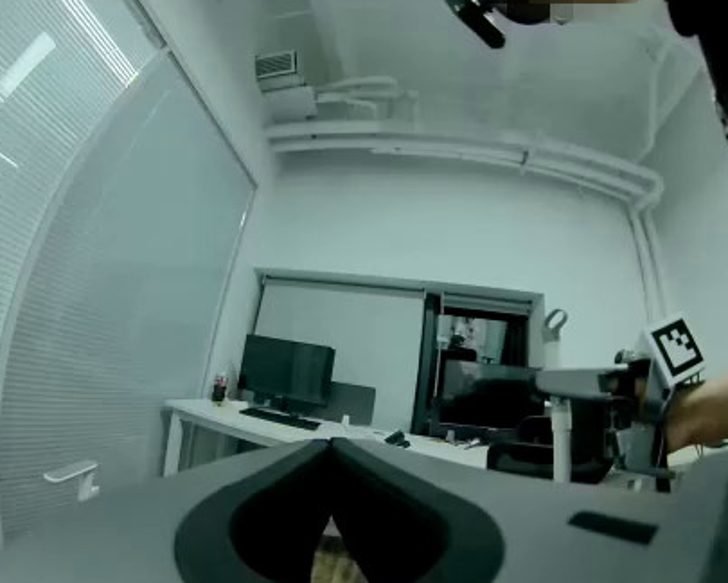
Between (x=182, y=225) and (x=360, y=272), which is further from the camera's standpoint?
(x=360, y=272)

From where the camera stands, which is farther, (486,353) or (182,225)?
(486,353)

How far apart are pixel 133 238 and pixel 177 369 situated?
2.401ft

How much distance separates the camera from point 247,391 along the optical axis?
168.4 cm

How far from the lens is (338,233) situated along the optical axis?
2.019 m

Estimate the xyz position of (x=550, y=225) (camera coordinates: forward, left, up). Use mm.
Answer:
(1977, -1497, 539)

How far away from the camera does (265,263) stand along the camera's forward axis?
1966 millimetres

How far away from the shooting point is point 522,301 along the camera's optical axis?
1938mm

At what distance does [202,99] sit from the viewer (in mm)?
1170

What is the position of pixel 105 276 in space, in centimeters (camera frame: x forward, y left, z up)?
(79.3, 101.2, 8.3)

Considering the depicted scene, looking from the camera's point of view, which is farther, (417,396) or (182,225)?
(417,396)

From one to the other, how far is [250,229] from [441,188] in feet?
4.971

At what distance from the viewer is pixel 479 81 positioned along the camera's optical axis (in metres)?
1.854

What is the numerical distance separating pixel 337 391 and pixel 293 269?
932 millimetres

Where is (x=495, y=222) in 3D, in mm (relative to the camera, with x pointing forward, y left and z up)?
(1999, -1008, 537)

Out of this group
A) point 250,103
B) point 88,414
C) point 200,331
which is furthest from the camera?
point 250,103

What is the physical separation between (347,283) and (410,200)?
814 millimetres

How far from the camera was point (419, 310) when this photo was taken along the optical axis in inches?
76.11

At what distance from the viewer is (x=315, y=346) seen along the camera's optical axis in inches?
61.20

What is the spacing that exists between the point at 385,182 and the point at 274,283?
121.6cm

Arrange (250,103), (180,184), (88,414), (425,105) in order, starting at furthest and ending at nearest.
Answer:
1. (425,105)
2. (250,103)
3. (180,184)
4. (88,414)

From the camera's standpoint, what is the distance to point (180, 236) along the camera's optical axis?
1.211 metres

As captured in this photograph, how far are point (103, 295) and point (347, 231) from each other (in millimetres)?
1594
